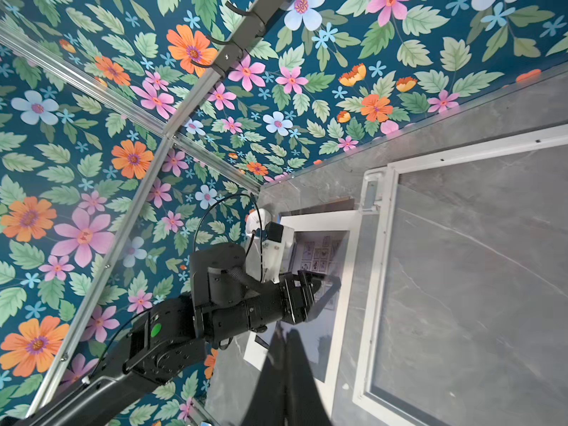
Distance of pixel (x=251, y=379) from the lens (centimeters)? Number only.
63.4
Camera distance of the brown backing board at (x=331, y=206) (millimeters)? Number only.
657
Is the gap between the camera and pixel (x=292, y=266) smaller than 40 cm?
no
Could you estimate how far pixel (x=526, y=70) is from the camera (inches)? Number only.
16.5
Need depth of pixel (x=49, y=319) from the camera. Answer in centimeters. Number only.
60.6
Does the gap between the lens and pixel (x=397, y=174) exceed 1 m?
no
